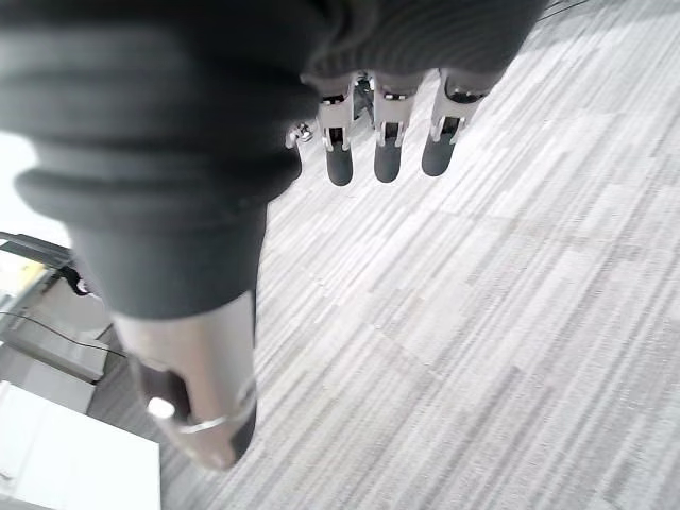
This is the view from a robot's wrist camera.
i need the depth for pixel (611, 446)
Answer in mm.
477 millimeters
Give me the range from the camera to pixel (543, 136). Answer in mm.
1007 millimeters
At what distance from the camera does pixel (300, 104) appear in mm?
64 millimeters
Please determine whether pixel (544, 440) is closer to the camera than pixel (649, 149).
yes
